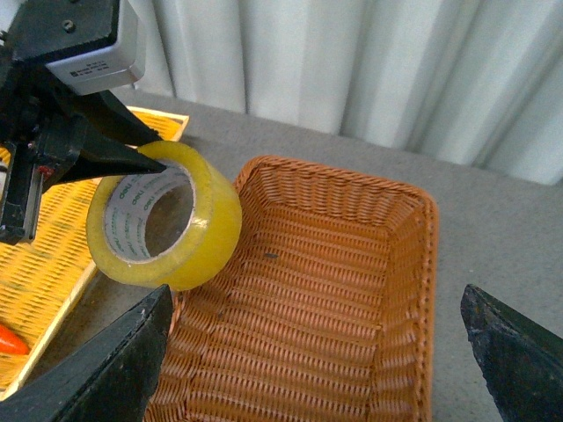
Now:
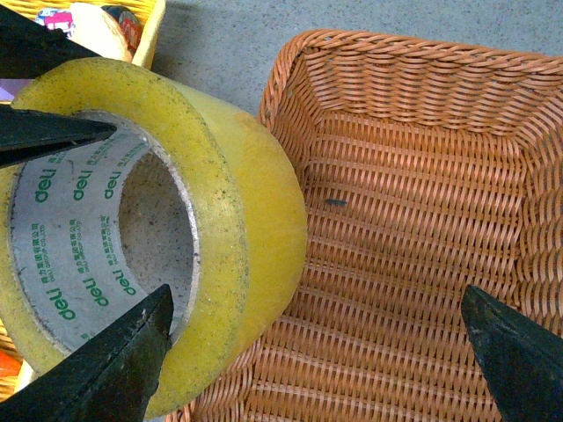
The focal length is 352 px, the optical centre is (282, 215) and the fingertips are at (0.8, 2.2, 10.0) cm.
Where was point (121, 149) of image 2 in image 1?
[160, 184]
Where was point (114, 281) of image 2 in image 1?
[141, 250]
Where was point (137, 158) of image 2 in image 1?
[164, 192]
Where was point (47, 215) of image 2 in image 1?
[120, 206]
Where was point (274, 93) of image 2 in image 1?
[238, 185]
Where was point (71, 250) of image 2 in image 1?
[124, 226]
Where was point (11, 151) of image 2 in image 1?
[125, 164]
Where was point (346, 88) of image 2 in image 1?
[284, 189]
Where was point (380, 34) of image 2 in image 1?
[303, 161]
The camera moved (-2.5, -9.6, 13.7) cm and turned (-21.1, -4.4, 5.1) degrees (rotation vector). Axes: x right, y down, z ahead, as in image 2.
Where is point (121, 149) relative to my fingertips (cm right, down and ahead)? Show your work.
Same point in image 1: (160, 184)
Lens distortion: small
Corrected for the turn = (160, 184) rotated by (21.1, 4.4, -5.1) degrees = (171, 56)
Parallax in y = 56 − 149 = -93 px
Pixels from centre = 56 − 215 = -159 px
Depth = (focal length × move down − pixels from centre × move ahead) ÷ parallax = (352 × (-9.6) − (-159) × 13.7) ÷ (-93) = (-3379.2 − (-2178.3)) ÷ (-93) = -1200.9 ÷ (-93) = 12.9 cm
Right of the camera = (x − centre x) × depth ÷ focal length = (121 − 282) × 12.9 ÷ 352 = -5.9 cm
Down from the camera = (y − centre y) × depth ÷ focal length = (149 − 215) × 12.9 ÷ 352 = -2.4 cm
From the fingertips = (right, down, depth) − fingertips = (-5.9, -2.4, 12.9) − (0.8, 2.2, 10.0) = (-6.7, -4.6, 2.9) cm
Would the fingertips close on that exact spot? no
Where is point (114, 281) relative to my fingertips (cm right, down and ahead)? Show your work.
Same point in image 1: (141, 250)
Lens distortion: small
Corrected for the turn = (141, 250) rotated by (21.1, 4.4, -5.1) degrees = (166, 130)
Parallax in y = 130 − 281 = -151 px
Pixels from centre = 130 − 215 = -85 px
Depth = (focal length × move down − pixels from centre × move ahead) ÷ parallax = (352 × (-9.6) − (-85) × 13.7) ÷ (-151) = (-3379.2 − (-1164.5)) ÷ (-151) = -2214.7 ÷ (-151) = 14.7 cm
Right of the camera = (x − centre x) × depth ÷ focal length = (114 − 282) × 14.7 ÷ 352 = -7.0 cm
Down from the camera = (y − centre y) × depth ÷ focal length = (281 − 215) × 14.7 ÷ 352 = 2.8 cm
From the fingertips = (right, down, depth) − fingertips = (-7.0, 2.8, 14.7) − (0.8, 2.2, 10.0) = (-7.8, 0.6, 4.7) cm
Would the fingertips close on that exact spot? no
